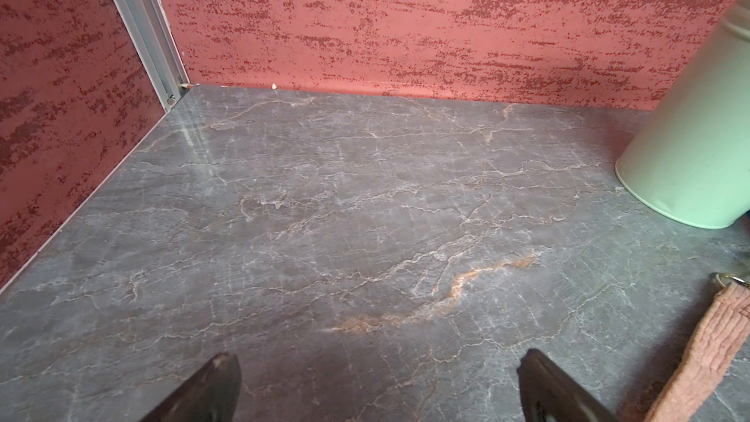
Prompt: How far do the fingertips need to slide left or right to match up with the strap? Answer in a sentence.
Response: Measured left/right from the fingertips, the strap sits 167 millimeters right.

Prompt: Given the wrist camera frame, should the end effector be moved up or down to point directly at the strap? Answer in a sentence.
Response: Aiming the end effector at the strap requires, in the camera image, a move down.

